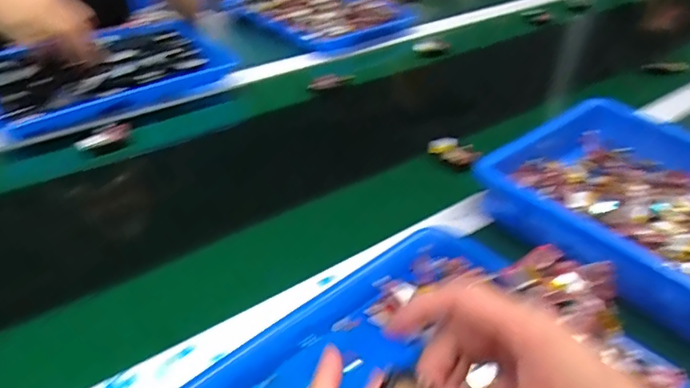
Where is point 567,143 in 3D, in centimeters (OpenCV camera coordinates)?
(26.5, -5.9, 62.3)

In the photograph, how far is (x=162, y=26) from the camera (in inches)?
35.65

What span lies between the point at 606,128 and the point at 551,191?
0.484 ft

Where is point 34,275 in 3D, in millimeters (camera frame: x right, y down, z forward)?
(-557, 145, 938)

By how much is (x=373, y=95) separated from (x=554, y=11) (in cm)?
42.2

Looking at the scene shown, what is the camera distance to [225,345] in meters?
0.418

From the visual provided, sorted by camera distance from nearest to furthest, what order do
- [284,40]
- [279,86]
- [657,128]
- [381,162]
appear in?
1. [657,128]
2. [279,86]
3. [284,40]
4. [381,162]

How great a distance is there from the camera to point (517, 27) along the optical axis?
3.427 feet

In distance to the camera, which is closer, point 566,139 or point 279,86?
point 566,139

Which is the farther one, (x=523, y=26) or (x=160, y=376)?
(x=523, y=26)

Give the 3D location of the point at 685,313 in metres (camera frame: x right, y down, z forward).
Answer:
(0.267, 0.094, 0.411)

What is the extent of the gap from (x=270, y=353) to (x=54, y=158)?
435 millimetres

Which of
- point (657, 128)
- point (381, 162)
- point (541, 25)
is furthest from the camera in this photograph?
point (381, 162)

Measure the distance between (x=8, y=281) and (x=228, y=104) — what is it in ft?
1.740

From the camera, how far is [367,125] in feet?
4.041

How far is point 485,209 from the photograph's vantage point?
54.2 centimetres

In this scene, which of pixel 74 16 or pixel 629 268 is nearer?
pixel 629 268

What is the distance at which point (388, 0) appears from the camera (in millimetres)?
1072

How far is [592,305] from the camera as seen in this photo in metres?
0.395

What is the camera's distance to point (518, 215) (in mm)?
503

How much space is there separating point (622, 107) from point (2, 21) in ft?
2.427

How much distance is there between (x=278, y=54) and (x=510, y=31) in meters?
0.480

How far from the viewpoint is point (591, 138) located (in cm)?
60.9
